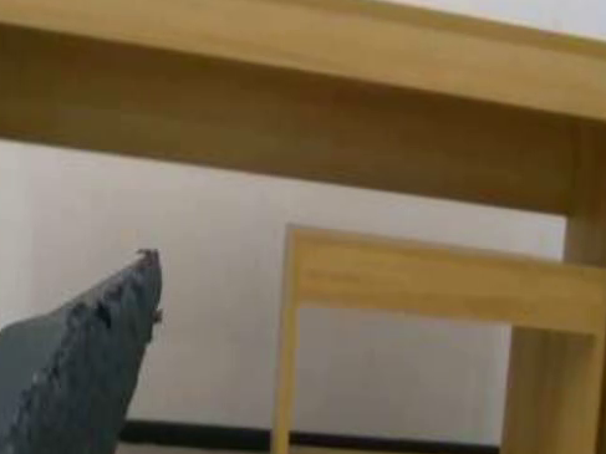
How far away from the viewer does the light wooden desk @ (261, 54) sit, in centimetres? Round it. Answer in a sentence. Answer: The estimated depth of the light wooden desk @ (261, 54) from the camera is 96 cm.
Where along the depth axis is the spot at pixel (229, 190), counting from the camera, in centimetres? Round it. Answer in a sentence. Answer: From where the picture was taken, the spot at pixel (229, 190) is about 161 cm away.
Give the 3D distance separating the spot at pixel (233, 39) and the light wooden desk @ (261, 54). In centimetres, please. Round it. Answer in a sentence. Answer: The spot at pixel (233, 39) and the light wooden desk @ (261, 54) sit about 5 cm from each other.
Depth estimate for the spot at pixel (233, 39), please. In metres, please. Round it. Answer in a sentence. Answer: The distance between the lens and the spot at pixel (233, 39) is 0.96 m.
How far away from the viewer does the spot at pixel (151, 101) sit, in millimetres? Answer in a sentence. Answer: From the viewpoint of this photo, the spot at pixel (151, 101) is 1250 mm away.
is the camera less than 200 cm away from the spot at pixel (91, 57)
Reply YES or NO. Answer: YES
